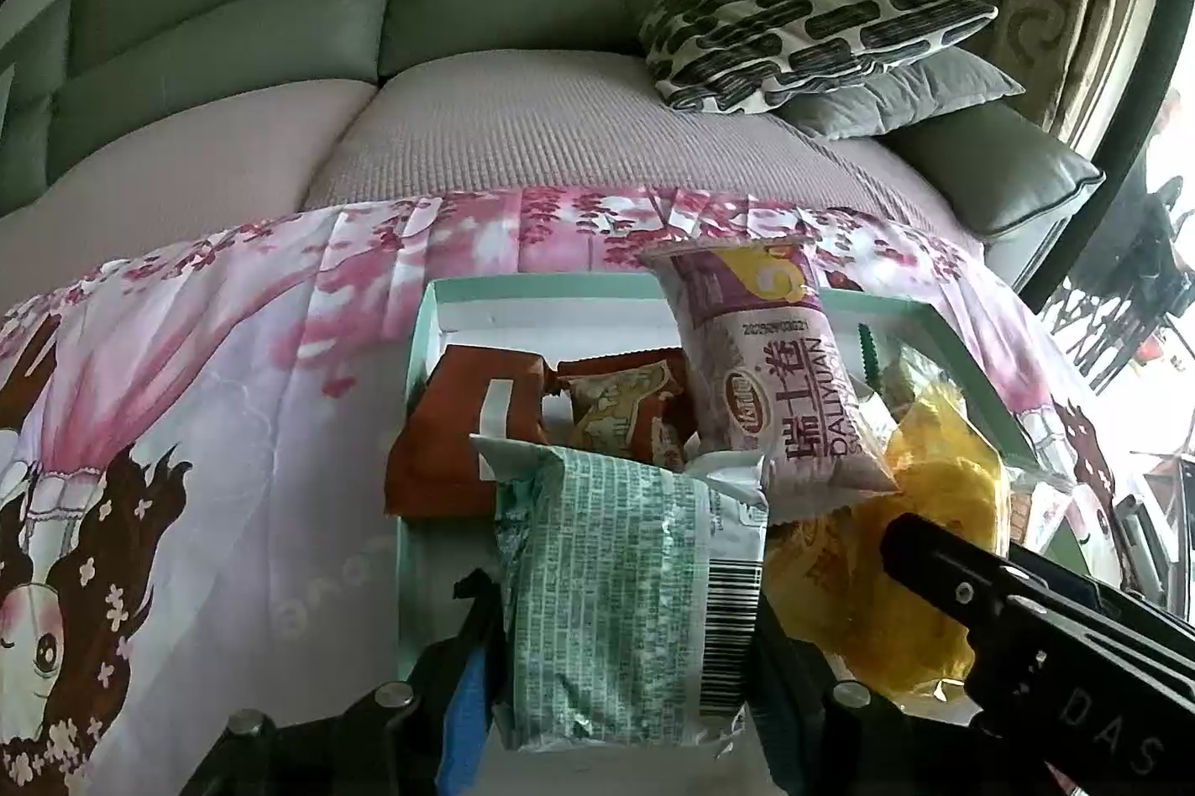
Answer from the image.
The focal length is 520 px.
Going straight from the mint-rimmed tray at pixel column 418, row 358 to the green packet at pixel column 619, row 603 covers 140 mm.
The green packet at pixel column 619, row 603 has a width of 51 mm.
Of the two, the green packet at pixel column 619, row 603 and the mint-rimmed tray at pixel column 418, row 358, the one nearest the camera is the green packet.
